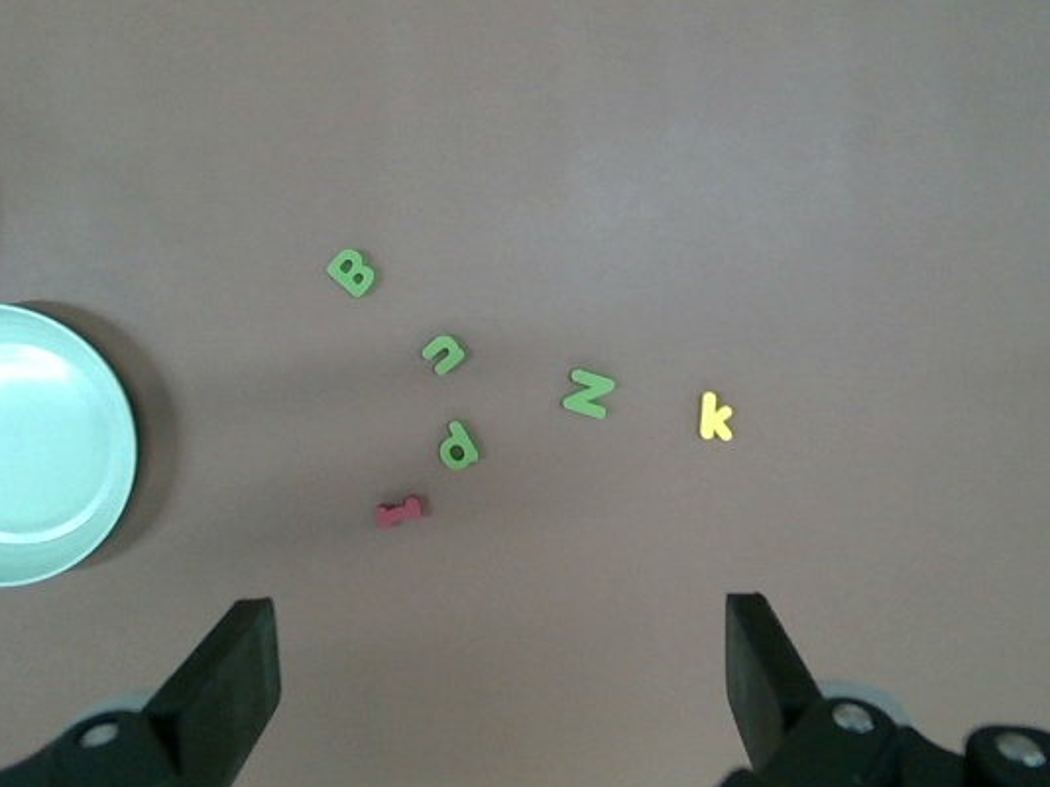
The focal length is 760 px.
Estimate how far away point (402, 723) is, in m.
0.564
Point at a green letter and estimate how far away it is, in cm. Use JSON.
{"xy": [594, 384], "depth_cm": 54.2}
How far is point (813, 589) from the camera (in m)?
0.556
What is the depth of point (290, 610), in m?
0.558
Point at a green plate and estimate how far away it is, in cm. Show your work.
Location: (26, 420)
Opposite edges: (28, 311), (28, 581)
Size in pixels = 581 - 311 = 270 px
True size ≈ 19.0 cm
Distance = focal length * true size / size in pixels = 760 * 19.0 / 270 = 53.5 cm
